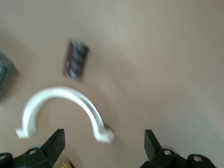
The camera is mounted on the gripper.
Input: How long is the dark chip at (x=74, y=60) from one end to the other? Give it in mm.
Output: 63 mm
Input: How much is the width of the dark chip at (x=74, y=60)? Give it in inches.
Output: 1.4 in
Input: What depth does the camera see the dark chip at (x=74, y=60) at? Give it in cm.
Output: 22.8 cm
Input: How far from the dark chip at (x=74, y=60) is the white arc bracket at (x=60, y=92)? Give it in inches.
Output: 2.9 in
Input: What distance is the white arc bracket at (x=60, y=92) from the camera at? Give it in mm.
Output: 258 mm
